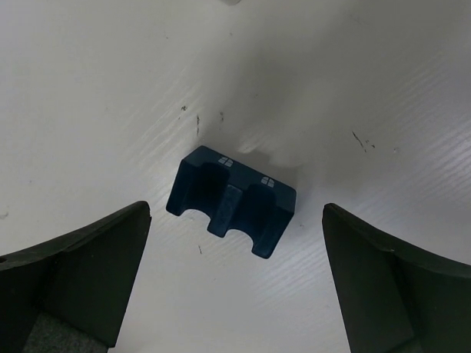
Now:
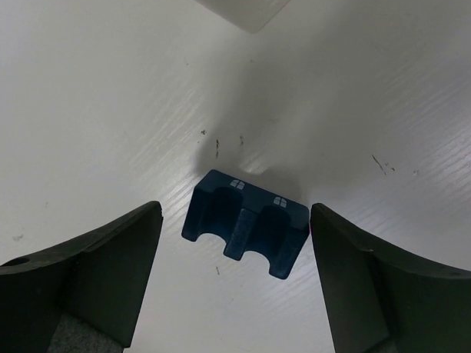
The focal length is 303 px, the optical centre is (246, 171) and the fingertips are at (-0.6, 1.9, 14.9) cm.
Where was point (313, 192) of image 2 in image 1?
[301, 174]
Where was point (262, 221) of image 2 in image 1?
[247, 199]
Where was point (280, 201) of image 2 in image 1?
[267, 181]
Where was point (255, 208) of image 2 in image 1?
[241, 186]
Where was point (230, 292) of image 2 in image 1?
[212, 270]
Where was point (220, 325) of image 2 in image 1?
[202, 304]
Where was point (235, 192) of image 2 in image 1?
[222, 169]
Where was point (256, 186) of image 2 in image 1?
[244, 165]
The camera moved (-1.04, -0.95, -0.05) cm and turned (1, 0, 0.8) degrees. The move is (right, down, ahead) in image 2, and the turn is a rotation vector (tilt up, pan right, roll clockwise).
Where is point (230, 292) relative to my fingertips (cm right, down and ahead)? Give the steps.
In image 1: (212, 270)
Lens distortion: small
With the camera's turn undone = (212, 270) rotated by (-1, 0, -0.8) degrees = (213, 276)
Shift in x = 213 - 230 = -17 px
Pixels from centre = 213 - 246 = -33 px
Depth = (focal length * move right - pixels from centre * move ahead) / shift = (303 * (-1.04) - (-33) * (-0.05)) / (-17) = (-315.12 - 1.65) / (-17) = -316.77 / (-17) = 18.6 cm
Right of the camera = (x - centre x) * depth / focal length = (230 - 246) * 18.6 / 303 = -1.0 cm
Down from the camera = (y - centre y) * depth / focal length = (292 - 171) * 18.6 / 303 = 7.4 cm
Offset = (right, down, depth) - fingertips = (-1.0, 7.4, 18.6) - (-0.6, 1.9, 14.9) = (-0.4, 5.5, 3.7) cm
Between the fingers? no
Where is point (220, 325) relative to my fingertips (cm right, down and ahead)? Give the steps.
In image 1: (202, 304)
Lens distortion: small
With the camera's turn undone = (202, 304) rotated by (-1, 0, -0.8) degrees = (204, 311)
Shift in x = 204 - 220 = -16 px
Pixels from centre = 204 - 246 = -42 px
Depth = (focal length * move right - pixels from centre * move ahead) / shift = (303 * (-1.04) - (-42) * (-0.05)) / (-16) = (-315.12 - 2.1) / (-16) = -317.22 / (-16) = 19.8 cm
Right of the camera = (x - centre x) * depth / focal length = (220 - 246) * 19.8 / 303 = -1.7 cm
Down from the camera = (y - centre y) * depth / focal length = (325 - 171) * 19.8 / 303 = 10.1 cm
Offset = (right, down, depth) - fingertips = (-1.7, 10.1, 19.8) - (-0.6, 1.9, 14.9) = (-1.1, 8.2, 4.9) cm
Between the fingers? no
